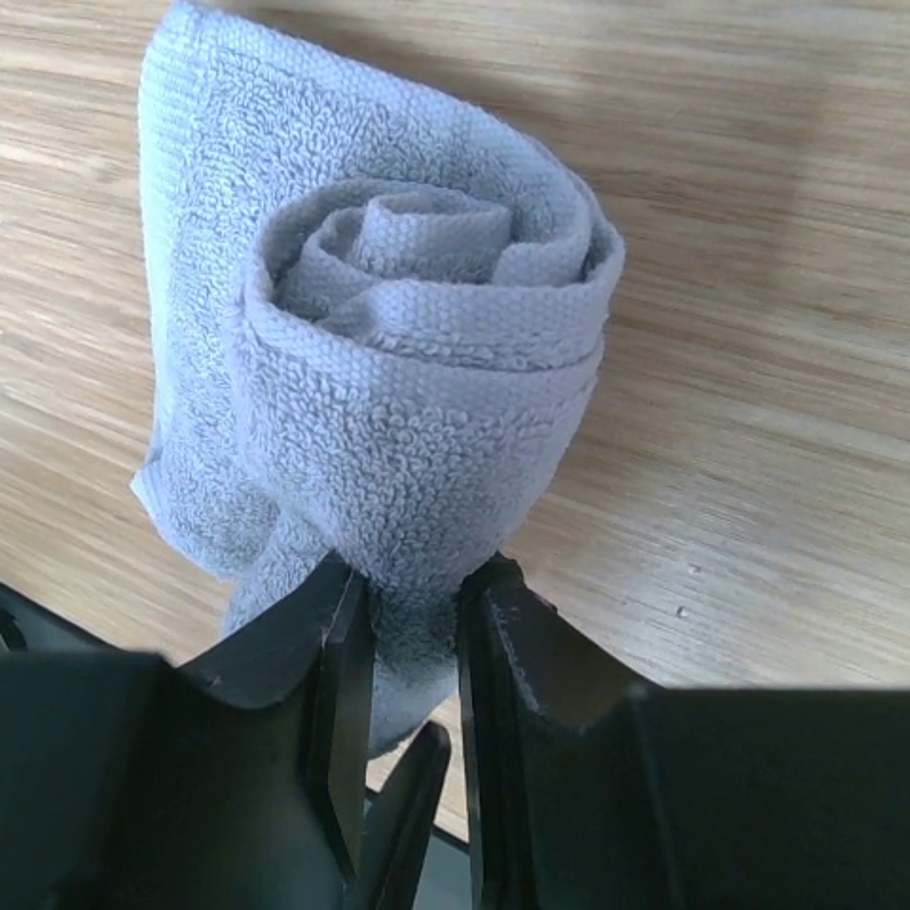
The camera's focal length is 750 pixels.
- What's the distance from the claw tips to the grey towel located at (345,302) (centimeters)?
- 6.0 centimeters.
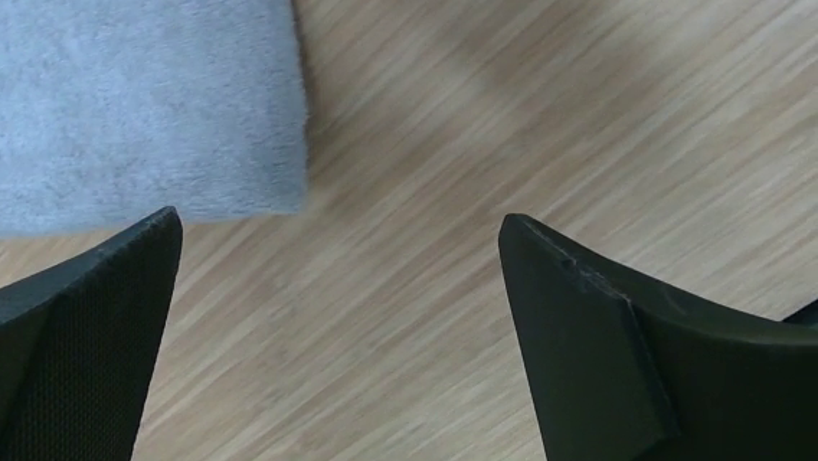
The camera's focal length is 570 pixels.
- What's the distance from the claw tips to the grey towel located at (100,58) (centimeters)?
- 11.9 centimeters.
